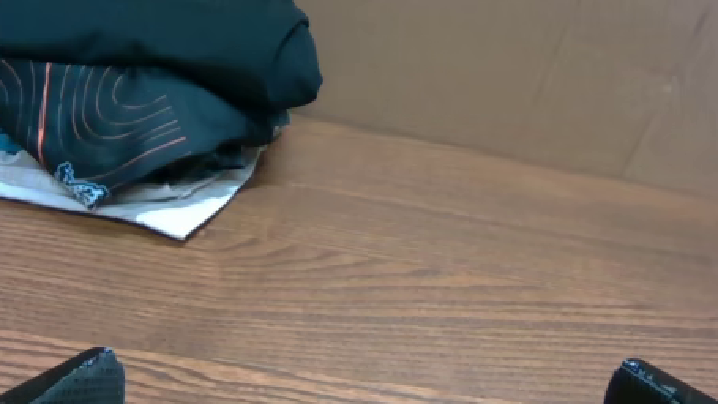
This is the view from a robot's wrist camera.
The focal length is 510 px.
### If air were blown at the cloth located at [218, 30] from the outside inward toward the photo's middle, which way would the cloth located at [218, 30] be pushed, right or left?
right

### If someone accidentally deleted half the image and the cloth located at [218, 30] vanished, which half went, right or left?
left

